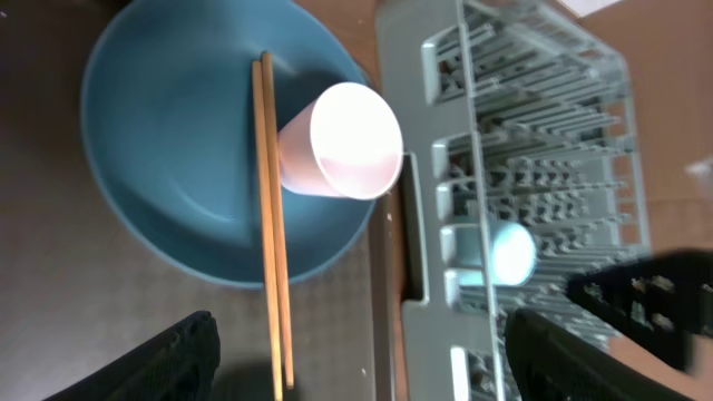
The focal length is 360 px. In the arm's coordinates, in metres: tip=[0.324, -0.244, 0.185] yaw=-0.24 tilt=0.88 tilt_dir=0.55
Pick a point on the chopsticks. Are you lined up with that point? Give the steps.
Chopsticks: at (270, 201)
Going straight down, the gripper lands at: (171, 277)
Gap right in the image: about 0.047 m
Gap up in the image: about 0.051 m
Image right, in the arm's axes = (cos(yaw), sin(yaw)) = (cos(-0.24), sin(-0.24)) = (0.971, -0.238)
Image up, in the arm's axes = (-sin(yaw), cos(yaw)) = (0.238, 0.971)
Move = gap right * image right + gap up * image up = 0.047 * (0.971, -0.238) + 0.051 * (0.238, 0.971) = (0.058, 0.038) m
New position = tip + move = (0.324, -0.244) + (0.058, 0.038) = (0.382, -0.206) m
Distance to move = sqrt(0.058^2 + 0.038^2) = 0.069 m
Lined up (within 0.02 m)? 0.069 >= 0.02, so no
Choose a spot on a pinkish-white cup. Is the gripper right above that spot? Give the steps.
Pinkish-white cup: at (339, 142)
Going straight down, the gripper lands at: (171, 277)
Gap right in the image: about 0.090 m
Gap up in the image: about 0.095 m
Image right, in the arm's axes = (cos(yaw), sin(yaw)) = (cos(-0.24), sin(-0.24)) = (0.971, -0.238)
Image up, in the arm's axes = (-sin(yaw), cos(yaw)) = (0.238, 0.971)
Move = gap right * image right + gap up * image up = 0.090 * (0.971, -0.238) + 0.095 * (0.238, 0.971) = (0.110, 0.071) m
New position = tip + move = (0.324, -0.244) + (0.110, 0.071) = (0.434, -0.173) m
Distance to move = sqrt(0.110^2 + 0.071^2) = 0.131 m
Lined up (within 0.02 m)? 0.131 >= 0.02, so no
